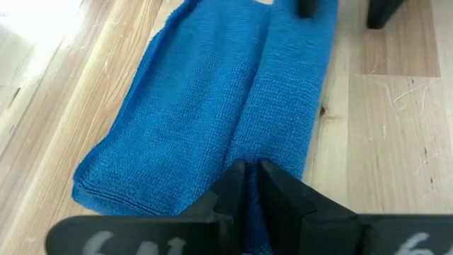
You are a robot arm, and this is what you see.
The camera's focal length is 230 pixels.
gripper tip distance to the blue towel located at (247, 150): 1.0 cm
